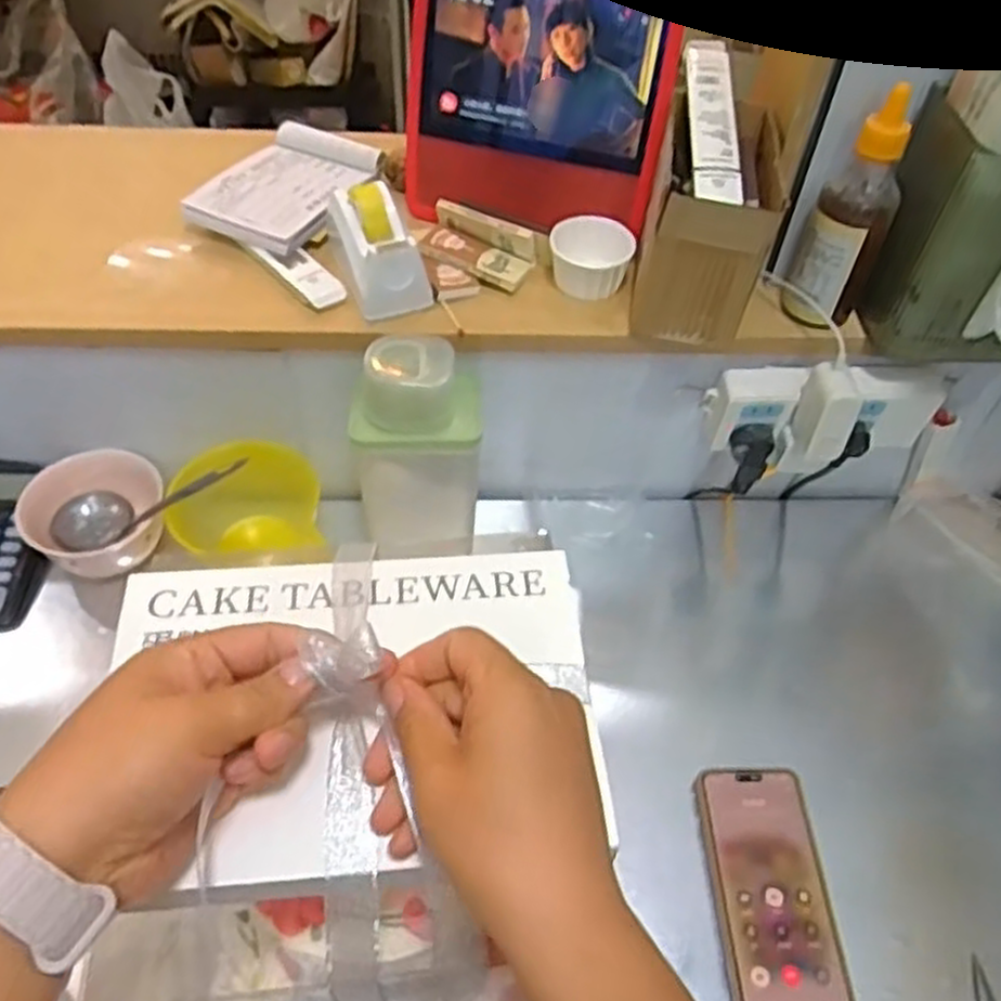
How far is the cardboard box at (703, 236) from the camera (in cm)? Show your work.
Edges: (754, 48), (682, 344)
True span ≈ 23.4 cm
Span in the image = √((754 − 682)² + (344 − 48)²) = 305 px
Focal length ≈ 850 px
Distance from the camera = focal length × true span ÷ span in the image = 850 × 23.4 ÷ 305 = 65.2 cm
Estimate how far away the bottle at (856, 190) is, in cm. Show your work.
Edges: (910, 83), (800, 323)
True span ≈ 19.4 cm
Span in the image = √((910 − 800)² + (323 − 83)²) = 264 px
Distance from the camera = focal length × true span ÷ span in the image = 850 × 19.4 ÷ 264 = 62.5 cm
